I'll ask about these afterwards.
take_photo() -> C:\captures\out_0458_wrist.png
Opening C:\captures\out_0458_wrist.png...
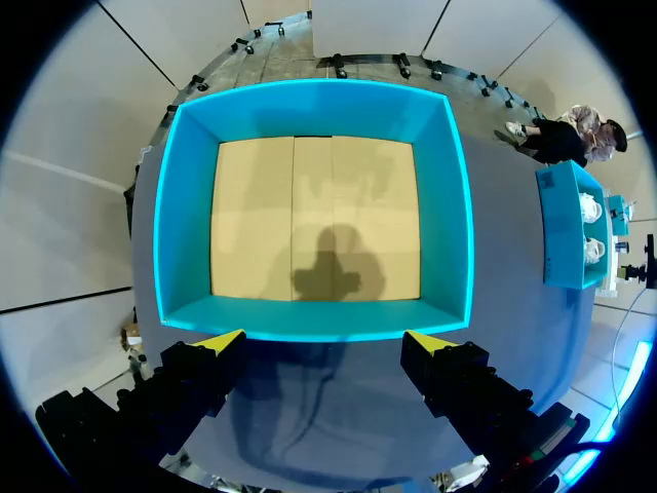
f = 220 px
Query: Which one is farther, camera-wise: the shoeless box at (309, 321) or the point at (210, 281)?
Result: the point at (210, 281)
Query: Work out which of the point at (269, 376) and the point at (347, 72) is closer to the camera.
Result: the point at (269, 376)
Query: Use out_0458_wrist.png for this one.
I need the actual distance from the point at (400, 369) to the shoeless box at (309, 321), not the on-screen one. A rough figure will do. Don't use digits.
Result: twenty-three centimetres
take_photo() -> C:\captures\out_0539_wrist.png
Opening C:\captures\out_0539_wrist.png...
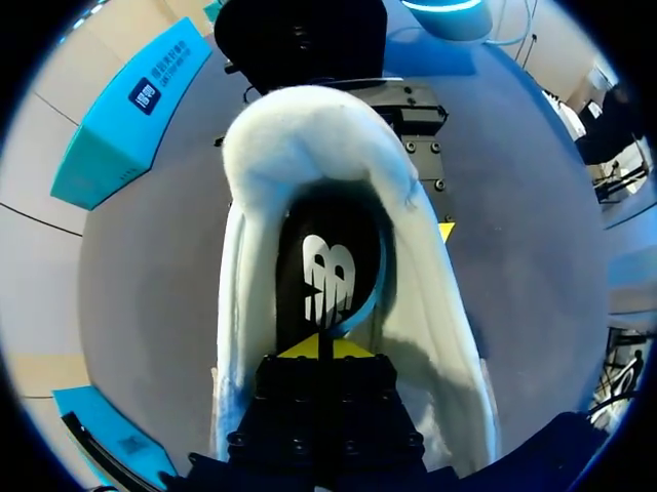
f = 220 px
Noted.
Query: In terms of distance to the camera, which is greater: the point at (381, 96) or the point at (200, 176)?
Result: the point at (200, 176)
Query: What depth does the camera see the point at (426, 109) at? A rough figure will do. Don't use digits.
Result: eight centimetres
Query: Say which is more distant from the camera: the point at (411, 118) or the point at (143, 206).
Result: the point at (143, 206)
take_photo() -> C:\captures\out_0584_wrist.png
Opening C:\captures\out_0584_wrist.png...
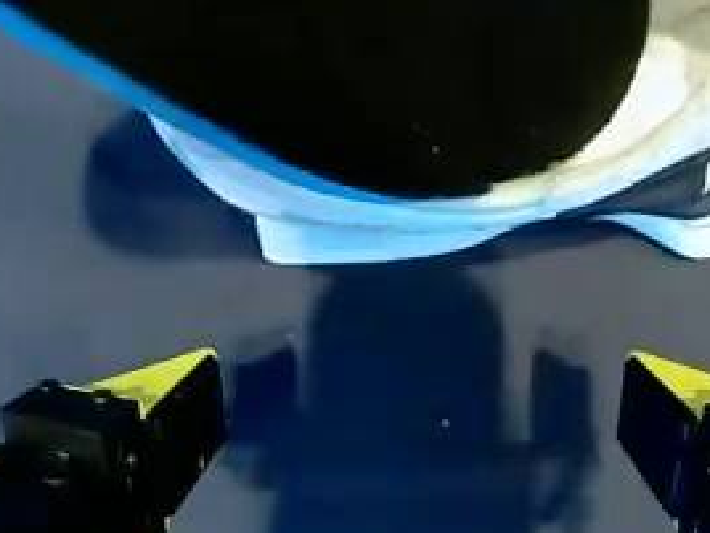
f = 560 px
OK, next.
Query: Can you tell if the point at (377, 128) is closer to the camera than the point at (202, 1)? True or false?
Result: false
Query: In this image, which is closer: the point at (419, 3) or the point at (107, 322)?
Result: the point at (419, 3)
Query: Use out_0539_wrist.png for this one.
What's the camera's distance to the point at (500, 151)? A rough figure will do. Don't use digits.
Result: fourteen centimetres
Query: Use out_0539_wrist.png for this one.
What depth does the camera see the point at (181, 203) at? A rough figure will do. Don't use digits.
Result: nineteen centimetres
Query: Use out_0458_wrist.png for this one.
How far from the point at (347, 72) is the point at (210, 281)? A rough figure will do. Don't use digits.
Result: one hundred fifty-seven centimetres
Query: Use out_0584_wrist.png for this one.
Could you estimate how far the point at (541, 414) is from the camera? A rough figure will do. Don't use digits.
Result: nineteen centimetres
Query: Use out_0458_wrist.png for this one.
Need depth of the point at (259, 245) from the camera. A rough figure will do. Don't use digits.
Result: thirty-four centimetres
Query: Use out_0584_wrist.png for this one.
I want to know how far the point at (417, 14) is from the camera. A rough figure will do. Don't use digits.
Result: eight centimetres
